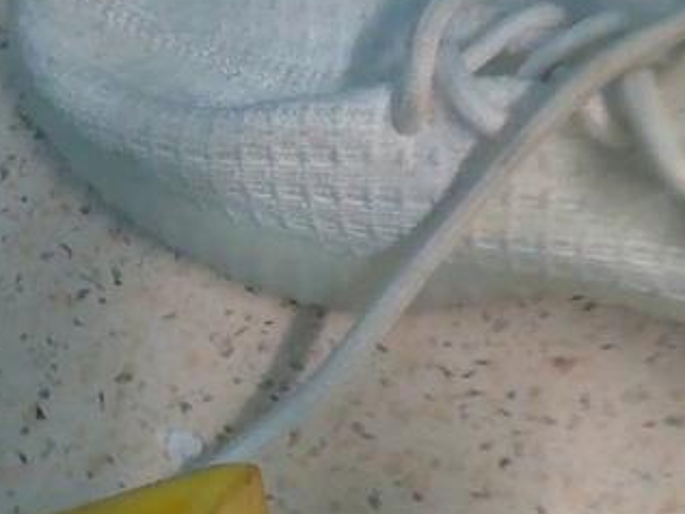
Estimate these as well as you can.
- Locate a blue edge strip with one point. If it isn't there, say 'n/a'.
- n/a
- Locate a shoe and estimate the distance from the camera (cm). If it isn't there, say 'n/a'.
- (277, 106), 14.8 cm
